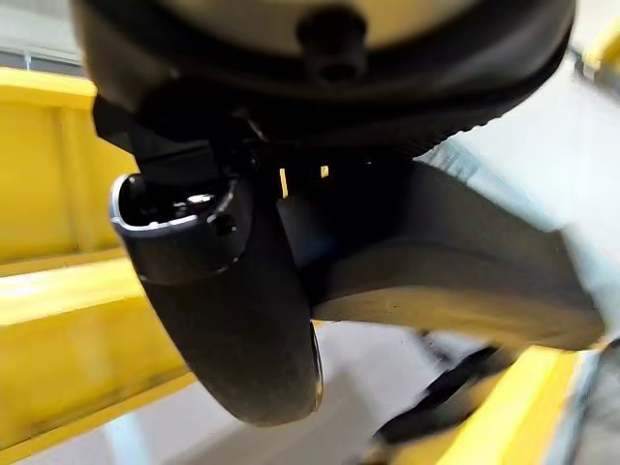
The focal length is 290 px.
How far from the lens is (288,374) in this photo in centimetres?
8.0

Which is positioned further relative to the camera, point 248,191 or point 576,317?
point 576,317

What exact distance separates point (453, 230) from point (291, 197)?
4.7cm

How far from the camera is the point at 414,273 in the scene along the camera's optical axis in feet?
0.26

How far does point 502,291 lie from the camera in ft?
0.29

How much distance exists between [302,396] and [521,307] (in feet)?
0.25

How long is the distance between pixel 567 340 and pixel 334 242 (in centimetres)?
10.6

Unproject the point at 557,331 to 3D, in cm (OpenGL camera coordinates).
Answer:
(9.1, -3.3, -10.6)

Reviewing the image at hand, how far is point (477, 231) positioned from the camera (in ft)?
0.28

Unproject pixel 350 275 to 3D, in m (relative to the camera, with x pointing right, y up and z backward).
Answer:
(0.011, -0.009, -0.076)

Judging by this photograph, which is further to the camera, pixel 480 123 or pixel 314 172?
pixel 314 172

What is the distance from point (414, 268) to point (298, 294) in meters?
0.03

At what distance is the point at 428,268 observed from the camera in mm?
80

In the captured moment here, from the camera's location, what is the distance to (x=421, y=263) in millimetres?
79

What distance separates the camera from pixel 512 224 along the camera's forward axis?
0.304ft

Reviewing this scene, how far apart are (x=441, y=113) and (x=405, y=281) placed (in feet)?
0.14

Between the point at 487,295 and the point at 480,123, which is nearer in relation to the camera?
the point at 480,123

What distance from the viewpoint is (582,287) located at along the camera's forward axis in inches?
4.03

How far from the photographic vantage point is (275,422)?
90 millimetres

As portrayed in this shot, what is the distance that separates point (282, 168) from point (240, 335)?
4.5cm

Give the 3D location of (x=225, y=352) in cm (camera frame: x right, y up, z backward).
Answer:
(-2.0, -2.7, -7.0)
